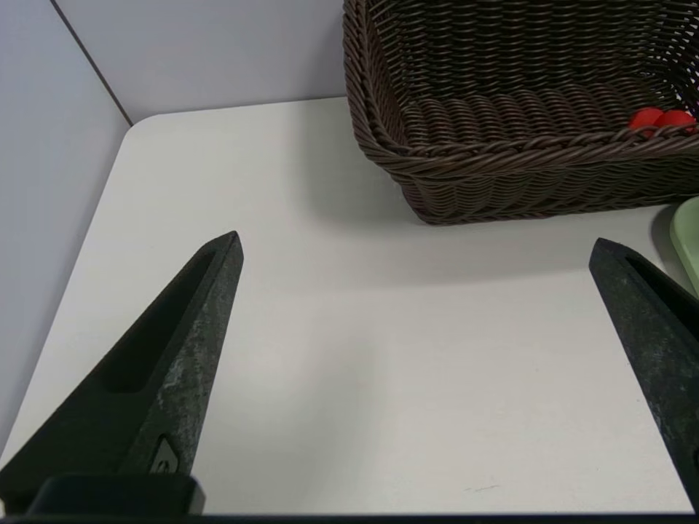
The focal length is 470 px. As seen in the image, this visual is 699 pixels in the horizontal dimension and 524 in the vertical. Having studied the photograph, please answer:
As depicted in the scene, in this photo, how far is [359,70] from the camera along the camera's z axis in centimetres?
28.6

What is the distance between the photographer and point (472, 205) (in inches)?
12.04

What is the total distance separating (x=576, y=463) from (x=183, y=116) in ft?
1.389

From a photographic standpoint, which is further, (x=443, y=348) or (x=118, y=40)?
(x=118, y=40)

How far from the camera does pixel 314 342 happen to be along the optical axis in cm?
30.2

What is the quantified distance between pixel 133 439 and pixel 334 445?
21.6cm

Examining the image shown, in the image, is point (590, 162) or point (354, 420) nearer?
point (590, 162)

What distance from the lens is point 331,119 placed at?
16.53 inches

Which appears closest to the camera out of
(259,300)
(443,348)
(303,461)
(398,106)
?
(303,461)

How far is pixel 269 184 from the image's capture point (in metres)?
0.385

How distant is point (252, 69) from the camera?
41.8 centimetres

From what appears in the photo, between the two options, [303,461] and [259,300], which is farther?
[259,300]

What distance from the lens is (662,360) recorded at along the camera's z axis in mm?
87

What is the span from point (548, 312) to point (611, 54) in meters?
0.242

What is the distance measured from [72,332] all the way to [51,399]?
0.047 meters

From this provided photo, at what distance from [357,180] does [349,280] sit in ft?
0.304

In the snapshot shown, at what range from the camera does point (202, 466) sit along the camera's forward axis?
0.270m

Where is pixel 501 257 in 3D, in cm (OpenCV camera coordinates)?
(10.5, -0.3, 31.8)

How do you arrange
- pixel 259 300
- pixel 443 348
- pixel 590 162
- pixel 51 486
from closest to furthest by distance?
pixel 51 486
pixel 590 162
pixel 443 348
pixel 259 300

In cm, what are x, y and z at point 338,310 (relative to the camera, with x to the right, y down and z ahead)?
(-0.6, 3.2, 31.3)

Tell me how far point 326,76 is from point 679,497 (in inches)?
15.54

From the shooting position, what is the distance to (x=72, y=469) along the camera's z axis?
62mm

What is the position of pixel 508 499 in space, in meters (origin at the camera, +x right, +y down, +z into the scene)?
(0.083, 0.123, 0.238)
